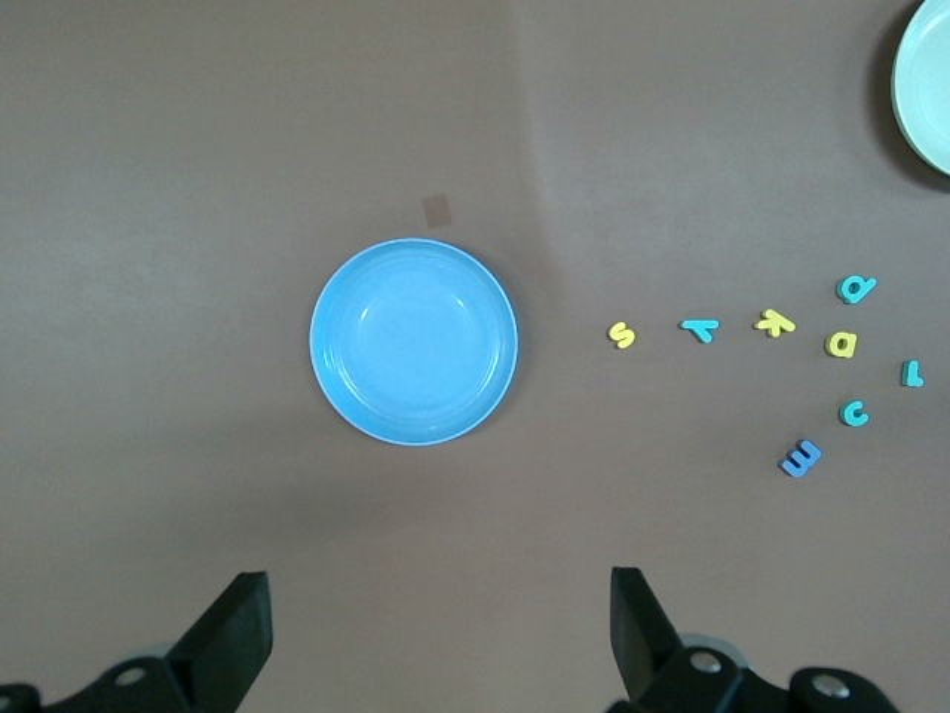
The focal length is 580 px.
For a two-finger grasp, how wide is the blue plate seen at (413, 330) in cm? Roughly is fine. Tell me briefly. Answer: Somewhere near 20 centimetres.
